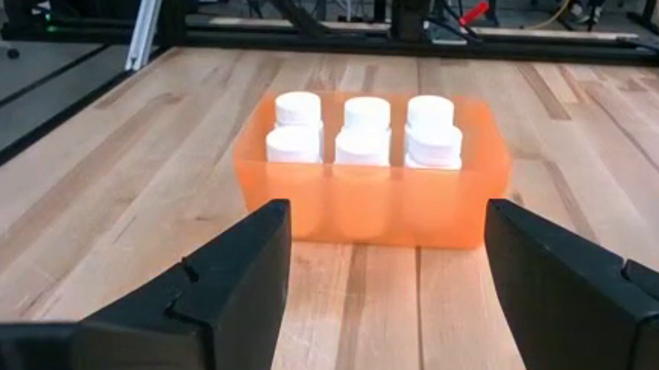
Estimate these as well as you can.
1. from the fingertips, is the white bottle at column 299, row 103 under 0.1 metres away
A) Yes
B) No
B
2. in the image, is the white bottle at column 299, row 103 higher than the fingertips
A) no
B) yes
B
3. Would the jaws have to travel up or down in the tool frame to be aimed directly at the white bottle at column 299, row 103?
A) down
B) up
A
